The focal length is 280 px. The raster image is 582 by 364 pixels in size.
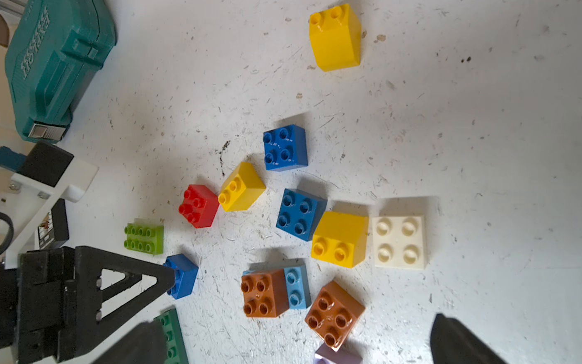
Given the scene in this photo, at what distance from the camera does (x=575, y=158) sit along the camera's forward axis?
15.6cm

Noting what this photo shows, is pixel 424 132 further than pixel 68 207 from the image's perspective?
No

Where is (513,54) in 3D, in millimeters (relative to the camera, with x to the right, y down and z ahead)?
(139, -75, 174)

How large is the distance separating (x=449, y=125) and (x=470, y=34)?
2.27 inches

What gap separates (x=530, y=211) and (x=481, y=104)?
2.69 inches

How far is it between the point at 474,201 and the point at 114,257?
275mm

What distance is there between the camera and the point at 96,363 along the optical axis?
0.256ft

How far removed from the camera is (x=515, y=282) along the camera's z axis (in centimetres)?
16.7

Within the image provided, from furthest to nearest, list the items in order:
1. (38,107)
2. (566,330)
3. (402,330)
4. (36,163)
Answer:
(38,107) > (36,163) > (402,330) > (566,330)

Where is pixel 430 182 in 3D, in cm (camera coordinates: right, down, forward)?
(9.7, 0.0, 19.3)

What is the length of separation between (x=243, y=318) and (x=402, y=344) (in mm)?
144

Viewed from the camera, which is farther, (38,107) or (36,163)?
(38,107)

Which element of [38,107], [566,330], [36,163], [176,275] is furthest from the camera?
[38,107]

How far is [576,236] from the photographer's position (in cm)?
15.5

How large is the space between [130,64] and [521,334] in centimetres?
49.3

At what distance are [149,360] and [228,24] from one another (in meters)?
0.298

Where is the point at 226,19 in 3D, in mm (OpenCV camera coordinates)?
(-70, -165, 303)

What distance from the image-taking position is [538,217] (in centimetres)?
16.3

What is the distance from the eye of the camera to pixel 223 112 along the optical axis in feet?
0.975

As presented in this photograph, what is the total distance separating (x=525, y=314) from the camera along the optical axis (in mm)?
164

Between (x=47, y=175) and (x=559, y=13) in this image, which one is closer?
(x=559, y=13)

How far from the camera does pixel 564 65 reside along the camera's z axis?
16.1cm

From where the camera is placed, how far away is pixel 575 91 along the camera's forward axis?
158 mm
